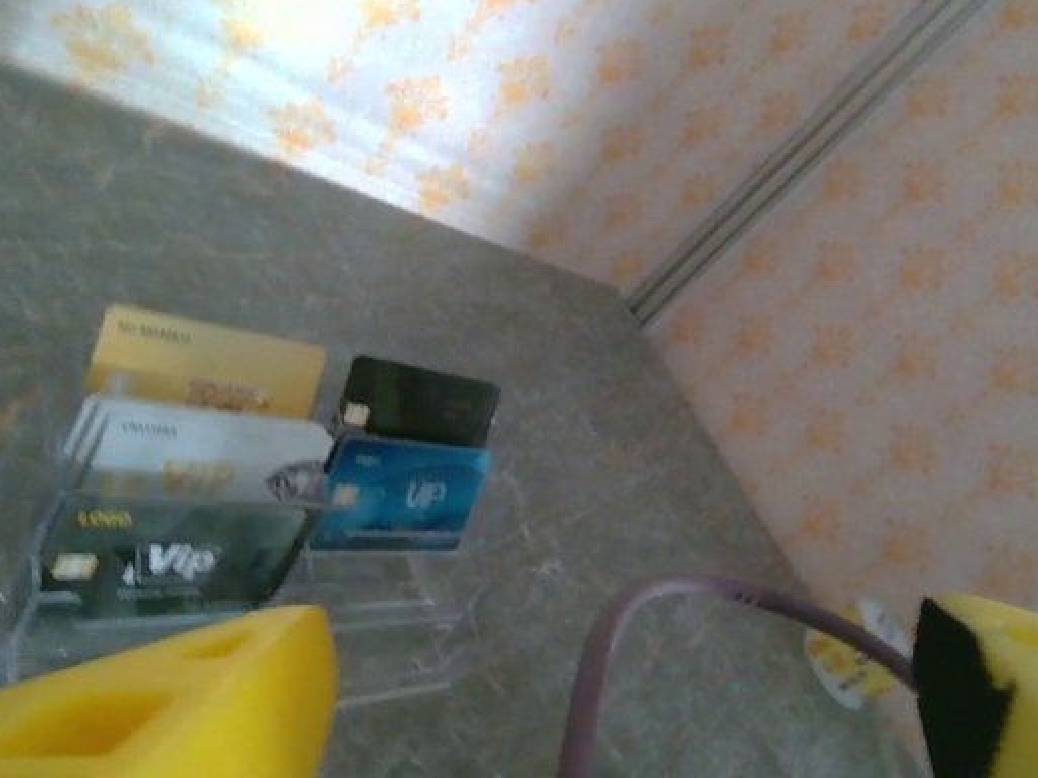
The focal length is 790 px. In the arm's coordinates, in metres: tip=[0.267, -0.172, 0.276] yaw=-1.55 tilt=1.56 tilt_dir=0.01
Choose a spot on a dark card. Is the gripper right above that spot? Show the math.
Dark card: at (167, 561)
Where the gripper would land: below the image
Error right in the image ≈ -0.040 m
Error up in the image ≈ 0.152 m
Image right, in the arm's axes = (cos(yaw), sin(yaw)) = (cos(-1.55), sin(-1.55)) = (0.021, -1.000)
Image up, in the arm's axes = (-sin(yaw), cos(yaw)) = (1.000, 0.021)
Move = error right × image right + error up × image up = -0.040 × (0.021, -1.000) + 0.152 × (1.000, 0.021) = (0.151, 0.043) m
Goal = tip + move = (0.267, -0.172) + (0.151, 0.043) = (0.418, -0.129) m
Length of the move = √(0.151² + 0.043²) = 0.157 m
Lined up (within 0.02 m)? 0.157 ≥ 0.02, so no
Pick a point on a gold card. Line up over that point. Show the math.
Gold card: at (204, 364)
Where the gripper would land: below the image
Error right in the image ≈ -0.075 m
Error up in the image ≈ 0.194 m
Image right, in the arm's axes = (cos(yaw), sin(yaw)) = (cos(-1.55), sin(-1.55)) = (0.021, -1.000)
Image up, in the arm's axes = (-sin(yaw), cos(yaw)) = (1.000, 0.021)
Move = error right × image right + error up × image up = -0.075 × (0.021, -1.000) + 0.194 × (1.000, 0.021) = (0.192, 0.079) m
Goal = tip + move = (0.267, -0.172) + (0.192, 0.079) = (0.459, -0.093) m
Length of the move = √(0.192² + 0.079²) = 0.208 m
Lined up already (within 0.02 m)? 0.208 ≥ 0.02, so no
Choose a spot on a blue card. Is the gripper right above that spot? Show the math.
Blue card: at (409, 495)
Where the gripper would land: below the image
Error right in the image ≈ 0.029 m
Error up in the image ≈ 0.231 m
Image right, in the arm's axes = (cos(yaw), sin(yaw)) = (cos(-1.55), sin(-1.55)) = (0.021, -1.000)
Image up, in the arm's axes = (-sin(yaw), cos(yaw)) = (1.000, 0.021)
Move = error right × image right + error up × image up = 0.029 × (0.021, -1.000) + 0.231 × (1.000, 0.021) = (0.232, -0.024) m
Goal = tip + move = (0.267, -0.172) + (0.232, -0.024) = (0.499, -0.196) m
Length of the move = √(0.232² + (-0.024)²) = 0.233 m
Lined up (within 0.02 m)? 0.233 ≥ 0.02, so no
